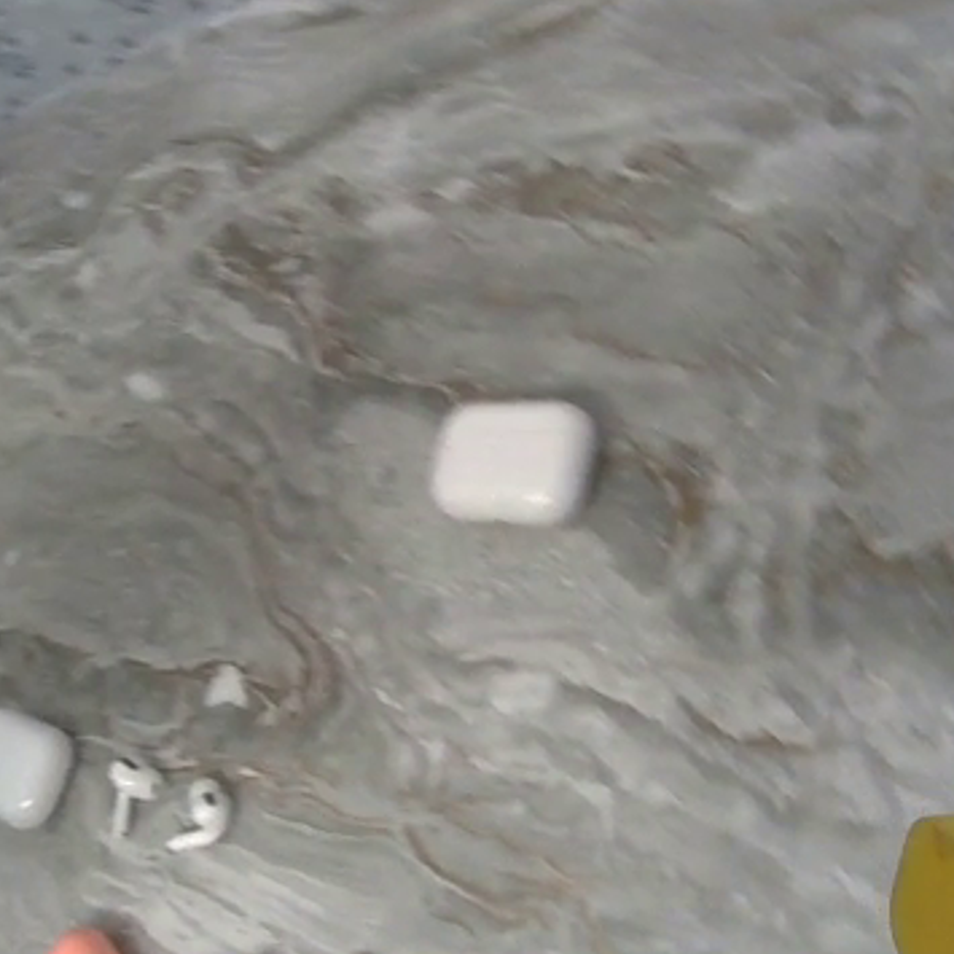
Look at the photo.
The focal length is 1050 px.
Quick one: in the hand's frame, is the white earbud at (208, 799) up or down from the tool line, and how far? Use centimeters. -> 20.8 down
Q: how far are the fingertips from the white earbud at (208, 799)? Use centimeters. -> 32.3
